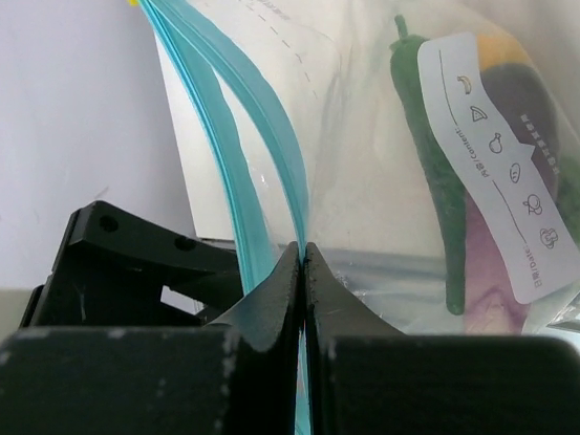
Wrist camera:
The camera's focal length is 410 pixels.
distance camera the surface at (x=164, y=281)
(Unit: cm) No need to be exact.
Depth: 20 centimeters.
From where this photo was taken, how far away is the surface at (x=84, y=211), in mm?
I'd estimate 190 millimeters.
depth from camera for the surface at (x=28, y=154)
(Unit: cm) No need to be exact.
60 centimeters or so.
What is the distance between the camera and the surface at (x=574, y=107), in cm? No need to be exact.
About 26 centimeters.
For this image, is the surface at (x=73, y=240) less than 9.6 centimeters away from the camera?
no
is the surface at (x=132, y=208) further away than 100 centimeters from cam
no
